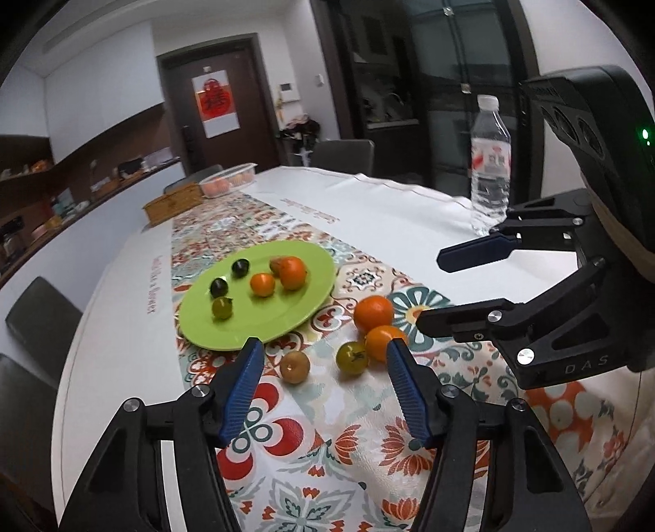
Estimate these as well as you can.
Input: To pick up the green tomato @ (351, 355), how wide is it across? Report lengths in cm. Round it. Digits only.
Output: 3
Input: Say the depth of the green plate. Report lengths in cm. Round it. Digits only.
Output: 28
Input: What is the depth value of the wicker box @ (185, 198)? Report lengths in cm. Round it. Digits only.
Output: 89
